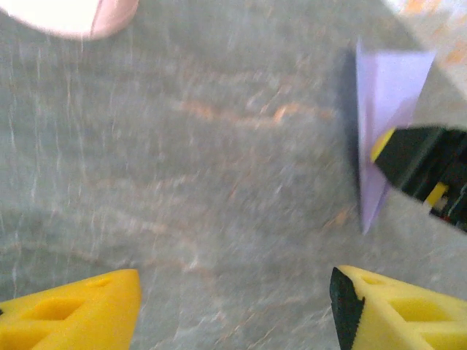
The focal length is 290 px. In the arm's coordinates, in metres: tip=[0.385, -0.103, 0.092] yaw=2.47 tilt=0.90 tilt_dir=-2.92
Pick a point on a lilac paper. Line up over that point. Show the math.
Lilac paper: at (391, 76)
Where the gripper would land: (143, 263)
Offset right in the image ≈ 0.263 m
Offset up in the image ≈ 0.188 m
Image right, in the arm's axes = (cos(yaw), sin(yaw)) = (cos(2.47), sin(2.47)) = (-0.783, 0.622)
Image up, in the arm's axes = (-sin(yaw), cos(yaw)) = (-0.622, -0.783)
Move = offset right × image right + offset up × image up = 0.263 × (-0.783, 0.622) + 0.188 × (-0.622, -0.783) = (-0.323, 0.016) m
Goal = tip + move = (0.385, -0.103) + (-0.323, 0.016) = (0.062, -0.087) m
Distance to move = √((-0.323)² + 0.016²) = 0.323 m
Lined up already (within 0.02 m)? 0.323 ≥ 0.02, so no
